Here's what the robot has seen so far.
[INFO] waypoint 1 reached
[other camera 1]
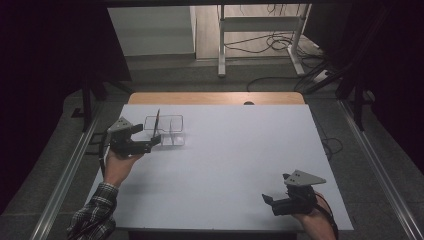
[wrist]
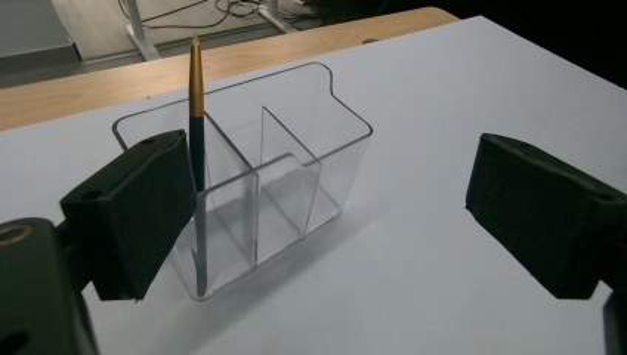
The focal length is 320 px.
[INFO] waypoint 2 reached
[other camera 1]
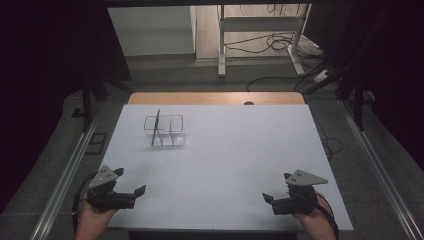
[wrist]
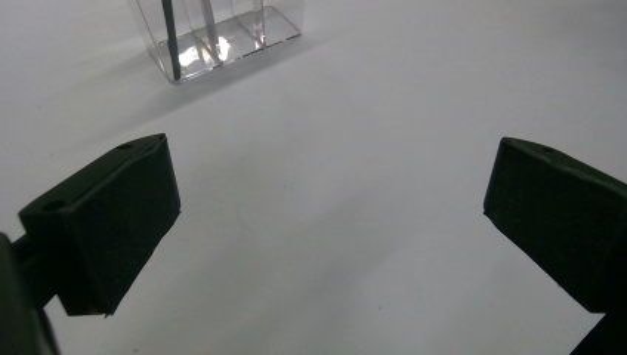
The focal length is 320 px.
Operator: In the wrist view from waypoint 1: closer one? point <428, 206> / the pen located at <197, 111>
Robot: the pen located at <197, 111>
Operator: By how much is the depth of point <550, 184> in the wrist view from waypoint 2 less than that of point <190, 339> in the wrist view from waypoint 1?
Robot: 11.2 cm
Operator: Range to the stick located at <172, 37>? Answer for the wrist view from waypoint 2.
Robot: ~22.0 cm
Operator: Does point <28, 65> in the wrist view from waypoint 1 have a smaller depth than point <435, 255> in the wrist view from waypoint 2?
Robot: nope
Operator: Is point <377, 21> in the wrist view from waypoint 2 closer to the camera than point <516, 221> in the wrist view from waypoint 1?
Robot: nope
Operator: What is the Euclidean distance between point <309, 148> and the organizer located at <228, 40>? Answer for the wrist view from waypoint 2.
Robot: ~11.0 cm
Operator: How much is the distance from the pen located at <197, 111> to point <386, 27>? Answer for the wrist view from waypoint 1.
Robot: ~48.5 cm
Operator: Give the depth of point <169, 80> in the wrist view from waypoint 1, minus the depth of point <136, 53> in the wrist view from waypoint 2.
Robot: 10.6 cm
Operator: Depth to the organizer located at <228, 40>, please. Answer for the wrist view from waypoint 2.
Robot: ~24.9 cm
